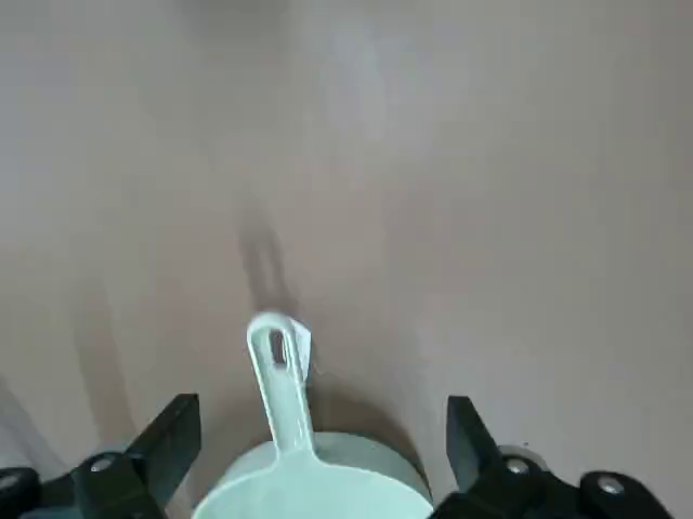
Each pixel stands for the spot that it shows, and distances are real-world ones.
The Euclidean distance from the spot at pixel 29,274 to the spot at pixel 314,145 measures 0.28 meters.
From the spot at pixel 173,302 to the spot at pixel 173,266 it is 0.03 meters.
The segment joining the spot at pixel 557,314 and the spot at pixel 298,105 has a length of 0.28 meters.
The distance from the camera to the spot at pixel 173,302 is 0.37 meters.
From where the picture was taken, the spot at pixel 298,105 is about 0.35 meters away.
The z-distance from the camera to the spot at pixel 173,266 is 0.37 meters.
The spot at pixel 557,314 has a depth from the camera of 0.37 meters.
